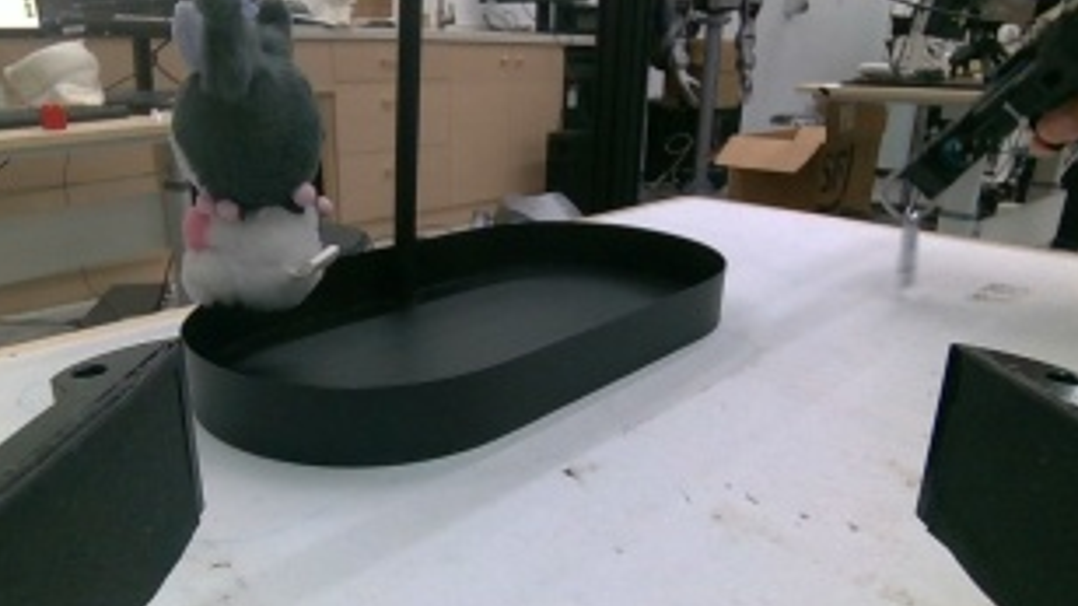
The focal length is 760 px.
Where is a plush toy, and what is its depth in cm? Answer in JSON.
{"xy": [250, 127], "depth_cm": 28.8}
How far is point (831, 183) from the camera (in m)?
2.277
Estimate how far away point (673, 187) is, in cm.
349.8
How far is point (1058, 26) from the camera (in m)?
0.380
